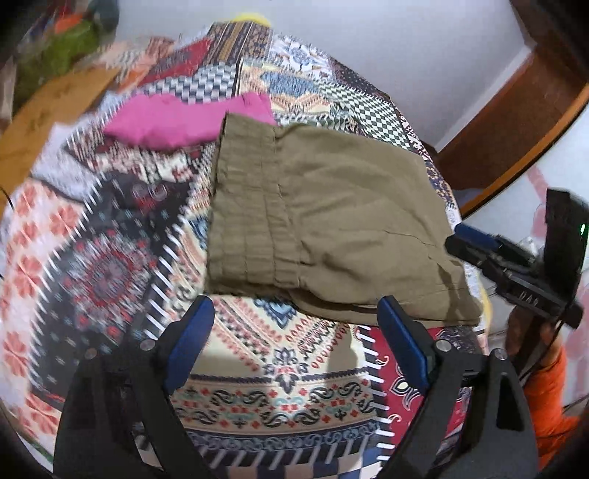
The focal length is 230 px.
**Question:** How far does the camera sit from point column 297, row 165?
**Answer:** I'd estimate 21.3 cm.

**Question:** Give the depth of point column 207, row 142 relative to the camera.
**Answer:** Looks like 24.7 cm.

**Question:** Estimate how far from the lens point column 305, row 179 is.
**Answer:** Its depth is about 20.8 cm.

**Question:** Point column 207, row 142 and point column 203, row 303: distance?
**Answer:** Close to 22.0 cm.

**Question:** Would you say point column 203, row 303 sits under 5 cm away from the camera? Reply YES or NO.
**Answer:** NO

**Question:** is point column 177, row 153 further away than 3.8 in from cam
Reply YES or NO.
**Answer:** YES

